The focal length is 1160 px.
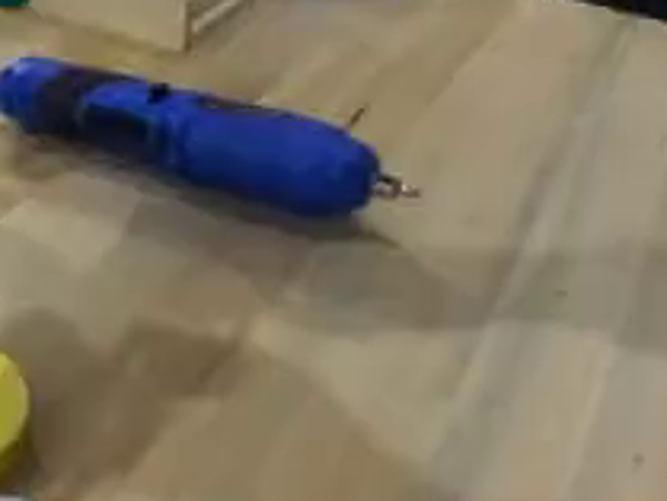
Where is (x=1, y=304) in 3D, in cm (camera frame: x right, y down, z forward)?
(-14.0, 2.3, 48.0)

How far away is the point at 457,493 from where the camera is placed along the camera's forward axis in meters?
0.424

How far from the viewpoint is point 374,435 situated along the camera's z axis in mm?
446

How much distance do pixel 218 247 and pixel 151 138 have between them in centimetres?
7.8

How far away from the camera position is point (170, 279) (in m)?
0.518

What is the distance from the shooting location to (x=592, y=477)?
0.447 metres

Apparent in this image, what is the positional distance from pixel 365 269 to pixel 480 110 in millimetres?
221

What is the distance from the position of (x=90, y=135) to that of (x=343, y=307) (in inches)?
6.94

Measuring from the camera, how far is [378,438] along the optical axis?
44.4 centimetres

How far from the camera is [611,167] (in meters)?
0.697

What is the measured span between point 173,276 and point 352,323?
0.084 metres

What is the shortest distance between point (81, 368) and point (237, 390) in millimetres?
63

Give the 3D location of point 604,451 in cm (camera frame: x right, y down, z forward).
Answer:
(10.6, 7.9, 46.0)

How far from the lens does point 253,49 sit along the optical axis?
0.773 metres

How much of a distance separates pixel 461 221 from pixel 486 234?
0.017m

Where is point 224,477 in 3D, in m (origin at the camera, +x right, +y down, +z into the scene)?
(-0.039, 0.081, 0.410)

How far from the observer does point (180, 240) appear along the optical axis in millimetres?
550

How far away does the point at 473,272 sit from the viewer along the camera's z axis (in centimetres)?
56.6
